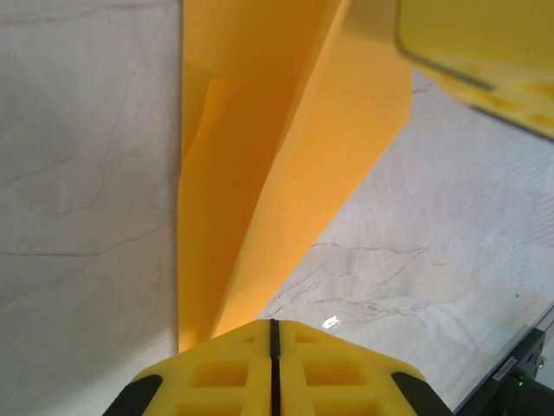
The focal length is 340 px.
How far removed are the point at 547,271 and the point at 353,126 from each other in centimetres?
36.4

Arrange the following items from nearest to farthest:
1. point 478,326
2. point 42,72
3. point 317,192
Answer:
1. point 42,72
2. point 317,192
3. point 478,326

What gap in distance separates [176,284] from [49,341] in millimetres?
32

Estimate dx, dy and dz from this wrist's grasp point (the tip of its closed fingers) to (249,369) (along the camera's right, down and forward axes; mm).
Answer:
(-5, -4, -28)

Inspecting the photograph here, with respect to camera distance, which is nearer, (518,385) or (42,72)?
(42,72)

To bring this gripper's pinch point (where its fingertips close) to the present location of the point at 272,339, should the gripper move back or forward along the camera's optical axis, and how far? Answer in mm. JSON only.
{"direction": "back", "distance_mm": 17}

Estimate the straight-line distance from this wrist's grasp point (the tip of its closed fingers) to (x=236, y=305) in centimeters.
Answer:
2.3

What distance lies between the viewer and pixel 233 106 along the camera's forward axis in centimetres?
9.5

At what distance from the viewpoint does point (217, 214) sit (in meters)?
0.099

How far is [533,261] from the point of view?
0.319 meters

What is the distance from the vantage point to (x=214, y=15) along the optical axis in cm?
8.6

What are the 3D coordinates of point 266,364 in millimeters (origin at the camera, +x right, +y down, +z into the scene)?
(-1, 30, 66)

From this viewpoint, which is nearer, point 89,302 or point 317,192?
point 89,302

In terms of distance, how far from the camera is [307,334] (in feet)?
0.261

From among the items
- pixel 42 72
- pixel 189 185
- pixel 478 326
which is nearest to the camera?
pixel 42 72

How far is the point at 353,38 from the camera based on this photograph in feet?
0.390

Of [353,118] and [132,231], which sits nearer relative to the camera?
[132,231]

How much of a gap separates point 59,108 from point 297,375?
7.2 cm

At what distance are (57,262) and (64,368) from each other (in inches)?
1.10

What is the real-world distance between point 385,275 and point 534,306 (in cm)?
30.5

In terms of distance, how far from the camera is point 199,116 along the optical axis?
0.294ft

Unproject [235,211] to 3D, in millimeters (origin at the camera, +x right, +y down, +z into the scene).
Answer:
(-11, 1, 103)

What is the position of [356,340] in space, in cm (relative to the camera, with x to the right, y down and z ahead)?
(4.0, 6.2, 16.1)

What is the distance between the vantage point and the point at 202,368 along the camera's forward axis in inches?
2.67

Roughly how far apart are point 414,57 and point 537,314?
17.04 inches

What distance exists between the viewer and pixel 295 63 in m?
0.104

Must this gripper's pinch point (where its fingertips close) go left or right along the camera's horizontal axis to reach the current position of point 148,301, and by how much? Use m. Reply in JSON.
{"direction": "left", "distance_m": 0.035}
